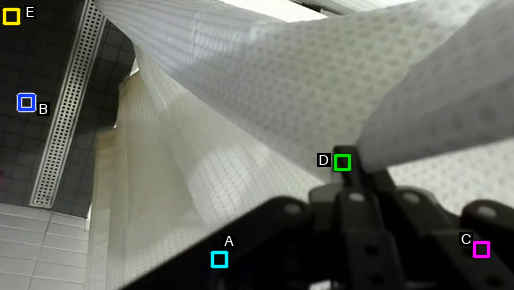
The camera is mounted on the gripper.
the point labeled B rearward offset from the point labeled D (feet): 4
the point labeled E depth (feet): 4
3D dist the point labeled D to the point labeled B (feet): 5
